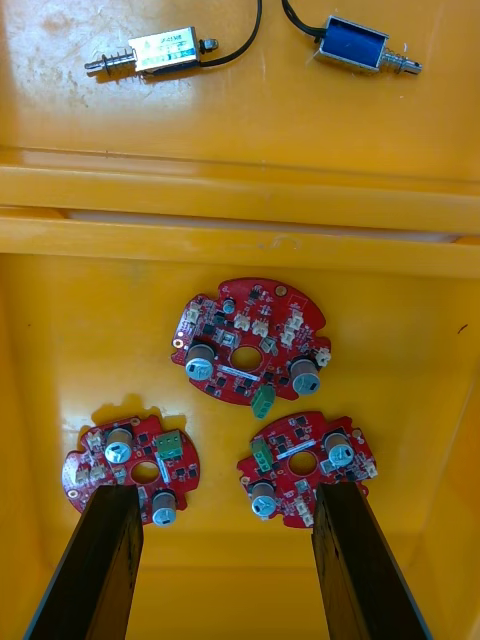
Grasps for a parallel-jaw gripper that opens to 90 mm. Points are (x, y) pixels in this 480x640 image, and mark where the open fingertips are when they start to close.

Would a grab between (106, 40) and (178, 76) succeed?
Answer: No

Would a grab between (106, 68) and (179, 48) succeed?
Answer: No

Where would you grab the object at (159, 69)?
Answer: [[135, 13], [149, 100]]

